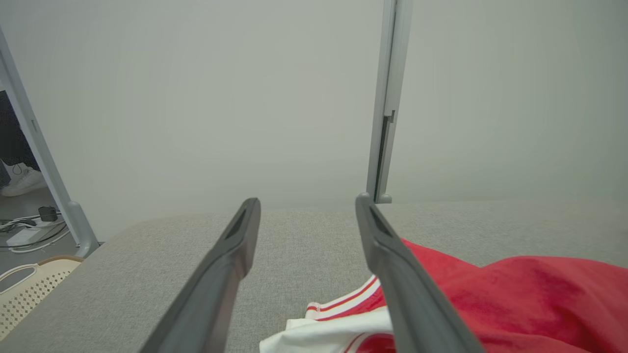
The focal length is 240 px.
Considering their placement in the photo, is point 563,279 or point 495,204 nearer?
point 563,279

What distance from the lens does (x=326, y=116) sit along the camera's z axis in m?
0.680

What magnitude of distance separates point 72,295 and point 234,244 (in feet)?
1.203

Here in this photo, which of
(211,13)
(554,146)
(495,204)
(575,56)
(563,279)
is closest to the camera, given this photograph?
(563,279)

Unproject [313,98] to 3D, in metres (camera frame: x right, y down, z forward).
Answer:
(-0.002, -0.245, 0.657)

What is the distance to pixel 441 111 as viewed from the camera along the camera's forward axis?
0.670 m

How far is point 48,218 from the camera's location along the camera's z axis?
1041 mm

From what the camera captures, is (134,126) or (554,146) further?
(554,146)

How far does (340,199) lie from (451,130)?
390mm

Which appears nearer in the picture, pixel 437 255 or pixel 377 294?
pixel 377 294

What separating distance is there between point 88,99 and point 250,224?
2.724ft

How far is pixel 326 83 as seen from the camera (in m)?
0.642

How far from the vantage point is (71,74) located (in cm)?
58.8

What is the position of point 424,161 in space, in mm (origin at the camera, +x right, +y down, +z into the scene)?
(337, -82, 734)

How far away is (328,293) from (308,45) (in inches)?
22.94

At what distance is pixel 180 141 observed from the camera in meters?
0.686

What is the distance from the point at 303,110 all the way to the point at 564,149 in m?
0.839

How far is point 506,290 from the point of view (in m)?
0.217

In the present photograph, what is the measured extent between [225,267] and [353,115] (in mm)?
668

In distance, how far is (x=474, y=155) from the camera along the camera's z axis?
2.394 ft

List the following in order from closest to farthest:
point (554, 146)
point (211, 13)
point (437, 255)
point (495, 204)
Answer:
point (437, 255), point (495, 204), point (211, 13), point (554, 146)

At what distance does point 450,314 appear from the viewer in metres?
0.057

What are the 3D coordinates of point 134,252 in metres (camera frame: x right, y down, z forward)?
(-0.272, 0.097, 0.355)
